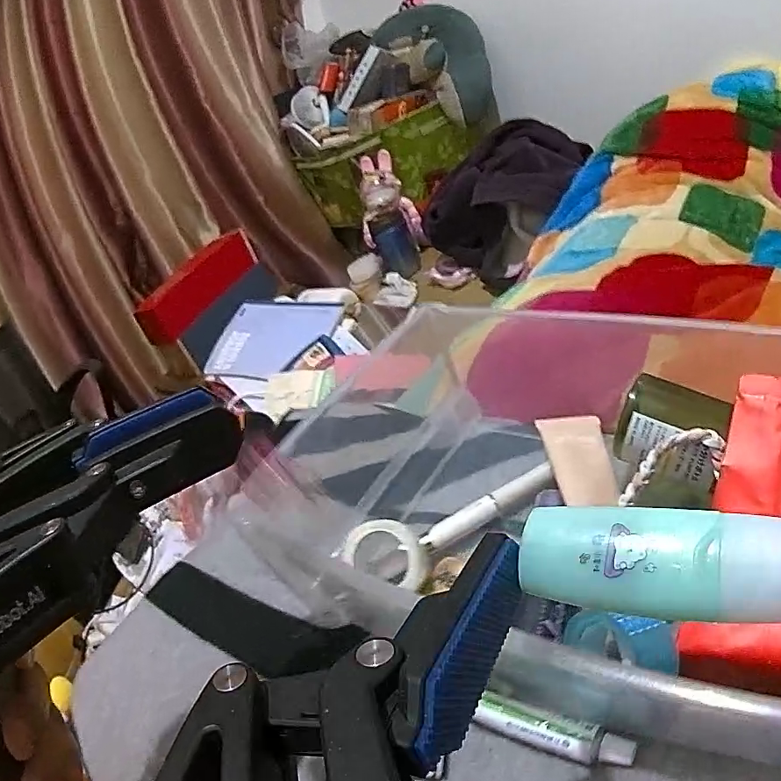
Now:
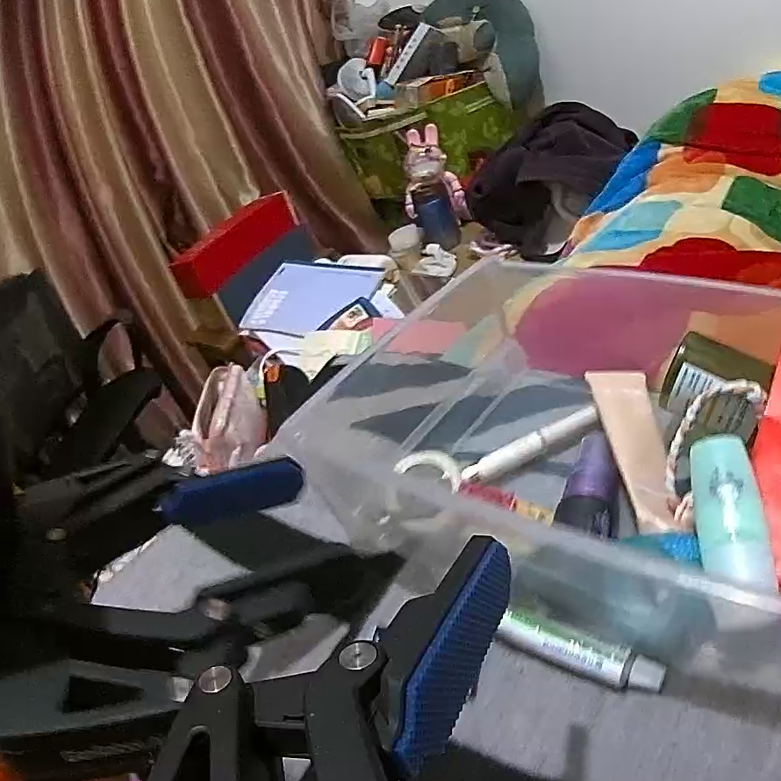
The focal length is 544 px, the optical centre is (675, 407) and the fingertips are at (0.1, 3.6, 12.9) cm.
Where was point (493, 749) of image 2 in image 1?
out of view
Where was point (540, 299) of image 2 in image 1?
[488, 343]
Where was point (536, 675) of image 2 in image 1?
[505, 753]
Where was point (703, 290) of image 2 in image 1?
[652, 326]
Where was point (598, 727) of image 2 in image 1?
out of view
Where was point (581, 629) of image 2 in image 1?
[546, 708]
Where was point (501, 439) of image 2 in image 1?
[455, 499]
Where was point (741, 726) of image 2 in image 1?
out of view
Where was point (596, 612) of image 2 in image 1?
[562, 688]
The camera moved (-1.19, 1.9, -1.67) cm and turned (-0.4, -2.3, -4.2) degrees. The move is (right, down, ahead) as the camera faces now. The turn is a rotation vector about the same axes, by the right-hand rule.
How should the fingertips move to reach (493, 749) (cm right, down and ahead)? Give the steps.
Same point in image 1: out of view, so can't triangulate
Depth by eye ≈ 15.8 cm
Right of the camera ≈ -6.5 cm
Down from the camera ≈ 12.2 cm
Offset = (right, down, depth) − fingertips = (-6.5, 12.2, 15.8) − (0.1, 3.6, 12.9) = (-6.6, 8.6, 2.9) cm
Between the fingers? no
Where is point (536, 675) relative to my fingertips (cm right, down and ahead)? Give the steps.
Same point in image 1: (505, 753)
Lens distortion: too large to triangulate
Depth by eye ≈ 18.3 cm
Right of the camera ≈ -5.2 cm
Down from the camera ≈ 10.1 cm
Offset = (right, down, depth) − fingertips = (-5.2, 10.1, 18.3) − (0.1, 3.6, 12.9) = (-5.3, 6.5, 5.4) cm
Between the fingers? no
